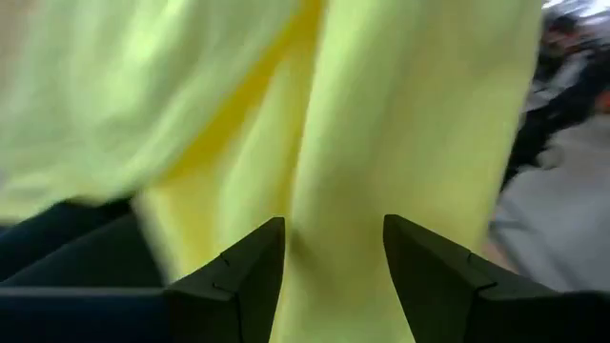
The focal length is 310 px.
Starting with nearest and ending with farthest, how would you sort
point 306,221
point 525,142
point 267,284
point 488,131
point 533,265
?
1. point 267,284
2. point 306,221
3. point 488,131
4. point 525,142
5. point 533,265

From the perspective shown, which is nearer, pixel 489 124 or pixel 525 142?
pixel 489 124

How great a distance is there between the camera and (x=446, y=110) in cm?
13.4

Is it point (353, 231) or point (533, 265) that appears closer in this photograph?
point (353, 231)

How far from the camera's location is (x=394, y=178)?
0.12m

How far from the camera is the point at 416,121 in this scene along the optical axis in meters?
0.13

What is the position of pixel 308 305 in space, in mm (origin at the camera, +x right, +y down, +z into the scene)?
(0, 50, 117)

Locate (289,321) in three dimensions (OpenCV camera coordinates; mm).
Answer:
(-7, 56, 116)

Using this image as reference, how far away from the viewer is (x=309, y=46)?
14.3 cm

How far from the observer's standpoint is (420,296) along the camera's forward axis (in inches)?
3.13

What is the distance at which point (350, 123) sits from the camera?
113mm

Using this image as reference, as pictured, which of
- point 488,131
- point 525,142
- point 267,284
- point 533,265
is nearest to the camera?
point 267,284

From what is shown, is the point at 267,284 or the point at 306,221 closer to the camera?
the point at 267,284

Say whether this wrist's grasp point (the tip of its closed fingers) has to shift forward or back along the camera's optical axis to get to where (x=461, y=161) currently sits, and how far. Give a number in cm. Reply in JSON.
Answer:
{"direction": "forward", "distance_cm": 2.4}

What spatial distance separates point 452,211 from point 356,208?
45 millimetres

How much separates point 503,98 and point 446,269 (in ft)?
0.35

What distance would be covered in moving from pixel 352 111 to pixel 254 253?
0.07 metres

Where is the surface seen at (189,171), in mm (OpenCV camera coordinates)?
(-64, -2, 167)

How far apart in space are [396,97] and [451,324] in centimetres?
8.2

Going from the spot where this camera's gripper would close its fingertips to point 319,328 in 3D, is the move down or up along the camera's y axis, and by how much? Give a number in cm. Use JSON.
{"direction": "down", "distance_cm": 4.0}

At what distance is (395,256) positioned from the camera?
9.5 centimetres

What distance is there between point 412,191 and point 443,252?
0.06 meters

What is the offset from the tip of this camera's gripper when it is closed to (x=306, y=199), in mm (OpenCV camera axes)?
(-10, -10, 4)

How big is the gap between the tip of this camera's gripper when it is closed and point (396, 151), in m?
0.04

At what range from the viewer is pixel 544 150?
681 mm

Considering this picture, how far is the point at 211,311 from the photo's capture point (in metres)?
0.04

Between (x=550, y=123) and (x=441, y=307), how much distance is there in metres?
0.75
